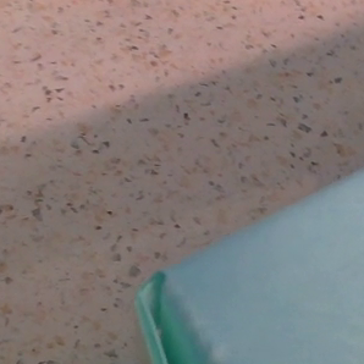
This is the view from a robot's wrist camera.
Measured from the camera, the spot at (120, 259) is 5.9 inches away.
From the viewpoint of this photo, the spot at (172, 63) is 7.2 inches away.
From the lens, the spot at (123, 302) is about 5.7 inches away.
